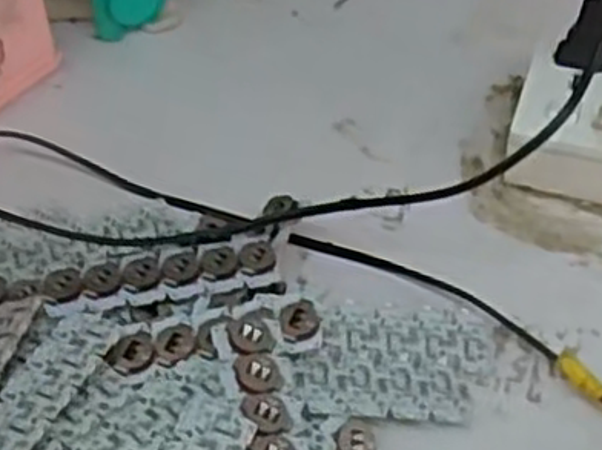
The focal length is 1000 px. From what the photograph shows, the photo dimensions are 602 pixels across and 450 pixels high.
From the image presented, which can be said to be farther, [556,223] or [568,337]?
[556,223]

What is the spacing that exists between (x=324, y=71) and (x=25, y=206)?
207 mm

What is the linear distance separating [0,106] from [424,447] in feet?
1.07

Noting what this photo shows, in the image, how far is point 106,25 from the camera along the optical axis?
25.10 inches

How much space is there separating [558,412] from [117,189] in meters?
0.25

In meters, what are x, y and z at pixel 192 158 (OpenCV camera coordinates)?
(-0.061, -0.037, 0.557)

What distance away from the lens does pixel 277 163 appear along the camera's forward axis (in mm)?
558

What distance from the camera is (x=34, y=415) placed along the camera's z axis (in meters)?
0.40

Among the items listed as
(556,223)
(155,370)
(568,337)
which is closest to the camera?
(155,370)

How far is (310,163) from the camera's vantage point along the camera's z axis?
0.56 meters

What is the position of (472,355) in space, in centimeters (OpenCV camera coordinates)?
(7.7, 5.9, 46.5)

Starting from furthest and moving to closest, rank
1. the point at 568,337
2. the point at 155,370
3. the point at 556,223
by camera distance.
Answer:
the point at 556,223
the point at 568,337
the point at 155,370

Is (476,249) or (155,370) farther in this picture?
(476,249)

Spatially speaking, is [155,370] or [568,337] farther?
[568,337]

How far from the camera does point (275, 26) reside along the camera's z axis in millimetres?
655

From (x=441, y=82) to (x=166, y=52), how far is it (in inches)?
6.88

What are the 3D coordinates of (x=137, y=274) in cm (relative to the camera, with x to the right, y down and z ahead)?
(-7.6, 2.3, 45.7)

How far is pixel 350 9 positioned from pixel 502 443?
33.7 cm

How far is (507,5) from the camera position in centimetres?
66.3

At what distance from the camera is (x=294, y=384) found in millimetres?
436

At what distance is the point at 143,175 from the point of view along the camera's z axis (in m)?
0.55

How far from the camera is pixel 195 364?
0.42 meters

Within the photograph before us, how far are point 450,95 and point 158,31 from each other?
19.6 cm
